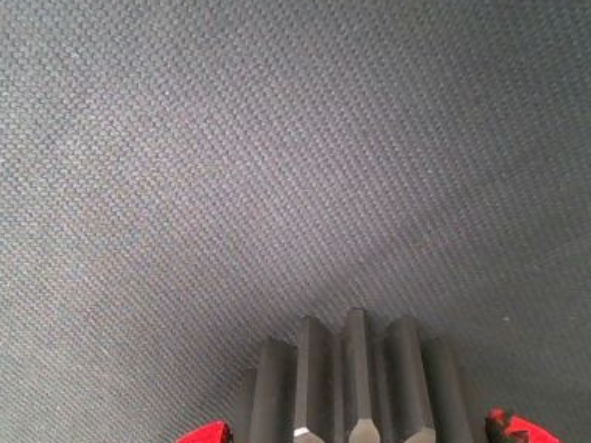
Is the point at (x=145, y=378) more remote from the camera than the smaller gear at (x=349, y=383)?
yes
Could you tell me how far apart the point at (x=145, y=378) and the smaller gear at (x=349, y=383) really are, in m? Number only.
0.042
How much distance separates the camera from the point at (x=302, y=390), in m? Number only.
0.081
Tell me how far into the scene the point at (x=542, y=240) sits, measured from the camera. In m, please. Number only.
0.091
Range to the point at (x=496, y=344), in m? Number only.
0.101
